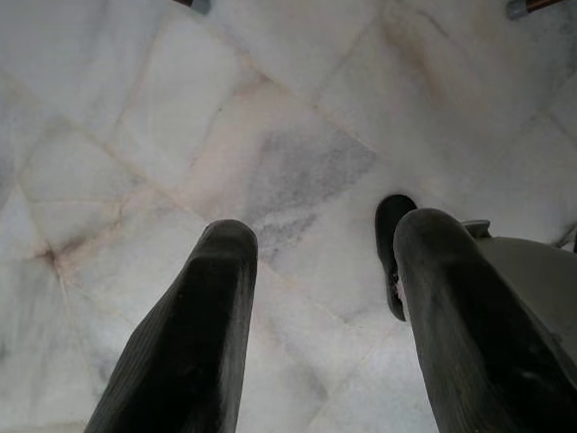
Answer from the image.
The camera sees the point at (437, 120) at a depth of sixty centimetres.
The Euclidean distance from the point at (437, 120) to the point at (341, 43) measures nineteen centimetres.
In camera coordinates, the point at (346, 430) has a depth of sixty-seven centimetres.
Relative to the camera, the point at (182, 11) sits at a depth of sixty-five centimetres.
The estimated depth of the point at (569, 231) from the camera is fifty-nine centimetres.
